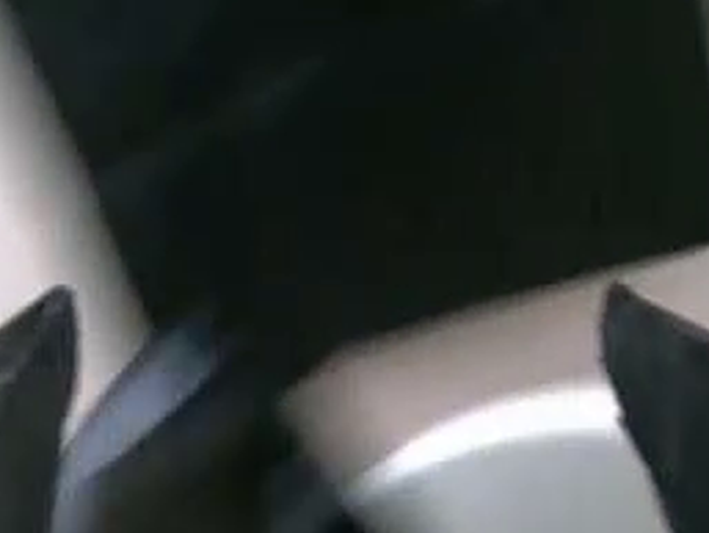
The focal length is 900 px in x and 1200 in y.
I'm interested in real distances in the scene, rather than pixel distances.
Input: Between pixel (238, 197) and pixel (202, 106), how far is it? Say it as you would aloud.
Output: Thirty-seven millimetres
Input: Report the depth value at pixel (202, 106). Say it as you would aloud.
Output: Four hundred two millimetres
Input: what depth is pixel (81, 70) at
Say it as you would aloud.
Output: Three hundred ninety-nine millimetres
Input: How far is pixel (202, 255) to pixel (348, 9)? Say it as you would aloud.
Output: One hundred seventeen millimetres
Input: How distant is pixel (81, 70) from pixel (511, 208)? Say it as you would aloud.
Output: Two hundred millimetres
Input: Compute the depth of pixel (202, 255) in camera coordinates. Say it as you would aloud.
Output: Four hundred thirty-four millimetres
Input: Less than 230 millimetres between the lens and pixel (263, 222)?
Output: No
